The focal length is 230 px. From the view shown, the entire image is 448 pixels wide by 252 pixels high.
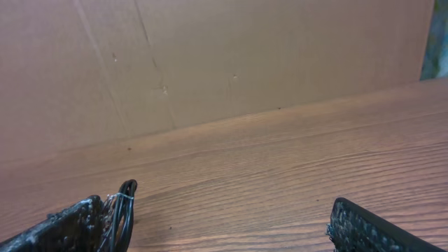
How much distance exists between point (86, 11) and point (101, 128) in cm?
31.4

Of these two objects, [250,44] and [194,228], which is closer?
[194,228]

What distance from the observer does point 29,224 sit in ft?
1.34

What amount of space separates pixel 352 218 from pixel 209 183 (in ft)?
1.12

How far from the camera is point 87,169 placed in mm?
551

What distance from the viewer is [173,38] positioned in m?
0.56

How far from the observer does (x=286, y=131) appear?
509mm

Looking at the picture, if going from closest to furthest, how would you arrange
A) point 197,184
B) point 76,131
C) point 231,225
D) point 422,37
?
point 231,225, point 197,184, point 422,37, point 76,131

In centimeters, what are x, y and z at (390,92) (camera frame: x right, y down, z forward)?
(42.9, -8.2, 57.3)

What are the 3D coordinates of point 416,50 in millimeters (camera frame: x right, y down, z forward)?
(485, -185, 562)

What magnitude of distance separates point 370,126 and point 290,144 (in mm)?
168

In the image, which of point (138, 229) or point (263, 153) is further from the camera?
point (263, 153)

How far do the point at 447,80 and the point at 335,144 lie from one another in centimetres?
40.6

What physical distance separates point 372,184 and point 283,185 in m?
0.12

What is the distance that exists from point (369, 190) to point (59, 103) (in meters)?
0.76

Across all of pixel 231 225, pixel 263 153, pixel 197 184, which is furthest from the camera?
pixel 263 153

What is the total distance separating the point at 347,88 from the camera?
1.985 feet

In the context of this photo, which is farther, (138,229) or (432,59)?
(432,59)

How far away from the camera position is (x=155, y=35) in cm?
55.9

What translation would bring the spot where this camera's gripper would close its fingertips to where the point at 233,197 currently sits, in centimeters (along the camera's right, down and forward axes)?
(1.9, 8.1, 26.6)

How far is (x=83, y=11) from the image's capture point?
1.769 ft

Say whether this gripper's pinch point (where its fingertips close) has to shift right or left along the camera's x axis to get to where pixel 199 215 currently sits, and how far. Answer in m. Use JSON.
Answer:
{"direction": "left", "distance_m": 0.034}

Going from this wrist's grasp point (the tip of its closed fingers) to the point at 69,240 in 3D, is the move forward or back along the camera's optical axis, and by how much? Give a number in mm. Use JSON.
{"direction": "back", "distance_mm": 26}

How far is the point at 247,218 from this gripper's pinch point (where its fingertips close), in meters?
0.25

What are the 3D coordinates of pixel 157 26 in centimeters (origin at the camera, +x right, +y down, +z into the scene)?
(-15.6, -24.0, 55.0)

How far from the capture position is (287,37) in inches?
21.85

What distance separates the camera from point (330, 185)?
1.113 ft
